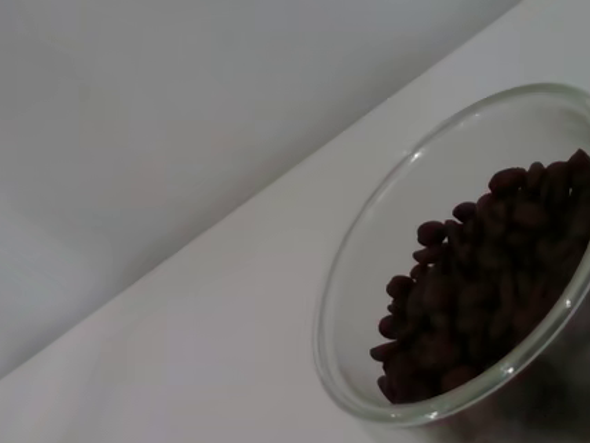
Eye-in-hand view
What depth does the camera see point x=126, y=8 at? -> around 44.2 centimeters
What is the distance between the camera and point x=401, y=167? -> around 21.5 centimeters
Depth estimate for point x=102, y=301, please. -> around 63.6 centimeters
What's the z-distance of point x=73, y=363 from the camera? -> around 58.8 centimeters
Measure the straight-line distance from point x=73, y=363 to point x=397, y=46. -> around 32.2 centimeters
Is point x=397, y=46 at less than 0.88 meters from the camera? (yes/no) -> yes
